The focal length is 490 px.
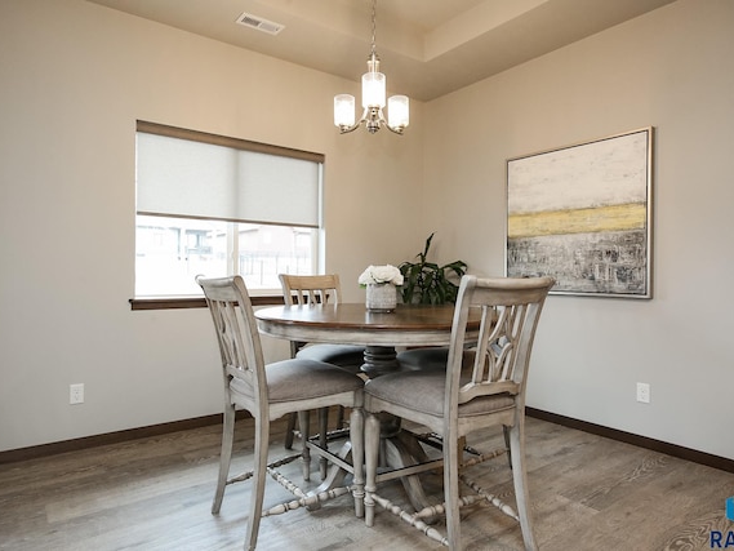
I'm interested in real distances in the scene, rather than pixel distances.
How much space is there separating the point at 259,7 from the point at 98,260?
177 cm

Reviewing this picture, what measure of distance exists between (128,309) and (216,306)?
1282 millimetres

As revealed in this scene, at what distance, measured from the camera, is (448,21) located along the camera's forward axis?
3459mm

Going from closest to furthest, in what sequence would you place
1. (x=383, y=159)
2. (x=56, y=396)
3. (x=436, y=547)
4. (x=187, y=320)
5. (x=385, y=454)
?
1. (x=436, y=547)
2. (x=385, y=454)
3. (x=56, y=396)
4. (x=187, y=320)
5. (x=383, y=159)

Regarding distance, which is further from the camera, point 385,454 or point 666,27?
point 666,27

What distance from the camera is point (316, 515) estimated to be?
2073mm

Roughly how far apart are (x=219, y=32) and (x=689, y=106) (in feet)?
9.41

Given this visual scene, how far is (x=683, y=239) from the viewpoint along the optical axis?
2.83m

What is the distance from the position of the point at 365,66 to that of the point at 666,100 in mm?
2028

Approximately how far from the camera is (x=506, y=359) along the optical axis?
181cm

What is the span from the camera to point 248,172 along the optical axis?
3485 millimetres

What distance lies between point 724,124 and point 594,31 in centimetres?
103

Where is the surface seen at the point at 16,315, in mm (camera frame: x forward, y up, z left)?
(2615, -217, 1900)

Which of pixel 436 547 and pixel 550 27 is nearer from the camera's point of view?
pixel 436 547

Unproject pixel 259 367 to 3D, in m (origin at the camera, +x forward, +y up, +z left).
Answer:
(1.79, -0.33, 0.39)

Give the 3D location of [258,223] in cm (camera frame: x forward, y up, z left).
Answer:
(355, 37, 79)

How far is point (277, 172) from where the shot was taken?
3.63 metres

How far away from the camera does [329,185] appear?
3875 millimetres

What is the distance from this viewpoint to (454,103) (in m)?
4.22

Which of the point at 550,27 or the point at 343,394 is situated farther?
the point at 550,27

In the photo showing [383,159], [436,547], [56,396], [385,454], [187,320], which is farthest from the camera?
[383,159]

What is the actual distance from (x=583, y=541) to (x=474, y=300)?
110 centimetres

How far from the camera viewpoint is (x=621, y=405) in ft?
10.2
